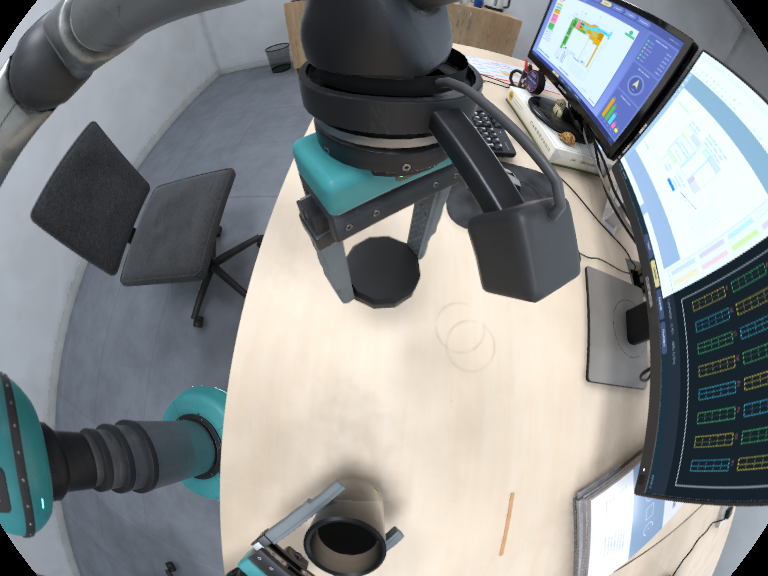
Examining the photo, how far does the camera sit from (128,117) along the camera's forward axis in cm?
122.3

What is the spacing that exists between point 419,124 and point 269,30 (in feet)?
11.225

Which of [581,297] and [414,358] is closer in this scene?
[414,358]

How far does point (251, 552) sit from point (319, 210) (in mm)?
317

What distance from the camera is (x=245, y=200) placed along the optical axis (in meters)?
1.344

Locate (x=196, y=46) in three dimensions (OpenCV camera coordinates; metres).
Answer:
(-2.050, -2.641, 1.596)

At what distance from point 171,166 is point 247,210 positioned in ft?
3.457

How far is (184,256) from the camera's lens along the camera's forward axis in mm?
688

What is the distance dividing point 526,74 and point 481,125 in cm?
35.8

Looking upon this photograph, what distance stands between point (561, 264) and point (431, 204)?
0.127 m

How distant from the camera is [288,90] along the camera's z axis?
186.2 cm

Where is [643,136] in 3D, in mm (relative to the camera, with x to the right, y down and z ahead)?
(442, -258, 257)

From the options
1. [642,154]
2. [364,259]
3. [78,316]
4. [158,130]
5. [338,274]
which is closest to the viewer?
[338,274]

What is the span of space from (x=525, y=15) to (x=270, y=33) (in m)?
2.632

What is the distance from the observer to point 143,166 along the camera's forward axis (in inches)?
60.46

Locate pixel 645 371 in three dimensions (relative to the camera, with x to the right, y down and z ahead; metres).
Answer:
(0.364, 0.116, 0.240)

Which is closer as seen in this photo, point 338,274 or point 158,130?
point 338,274

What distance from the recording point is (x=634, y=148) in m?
0.284

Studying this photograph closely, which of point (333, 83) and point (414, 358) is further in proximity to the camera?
point (414, 358)

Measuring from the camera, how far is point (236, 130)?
162.9 centimetres

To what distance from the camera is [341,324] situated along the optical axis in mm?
353

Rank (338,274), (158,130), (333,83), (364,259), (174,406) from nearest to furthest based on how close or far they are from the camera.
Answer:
(333,83)
(338,274)
(364,259)
(174,406)
(158,130)

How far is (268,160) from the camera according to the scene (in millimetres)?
1473
